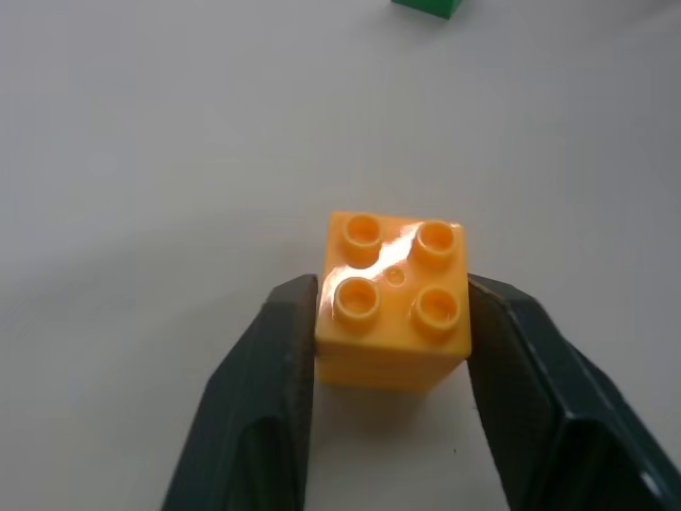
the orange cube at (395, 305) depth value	8.6 centimetres.
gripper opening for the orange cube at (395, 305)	3.1 centimetres.
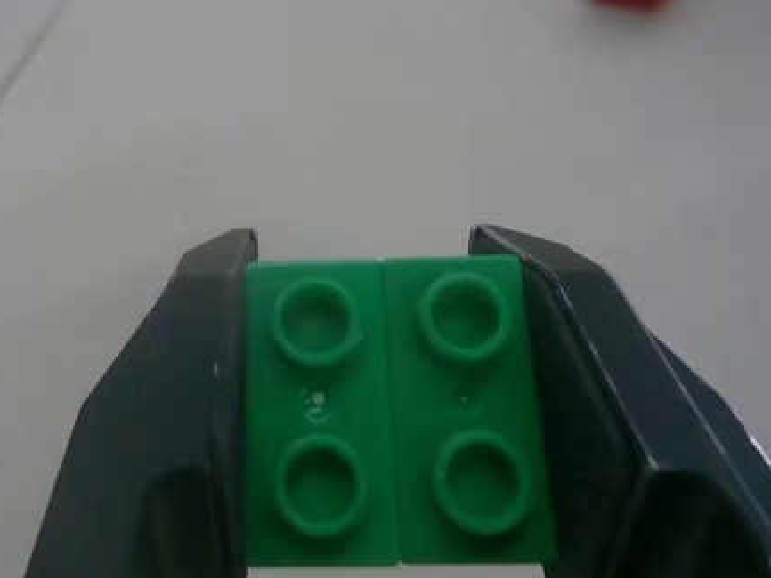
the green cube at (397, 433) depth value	7.3 centimetres.
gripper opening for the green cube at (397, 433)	1.5 centimetres.
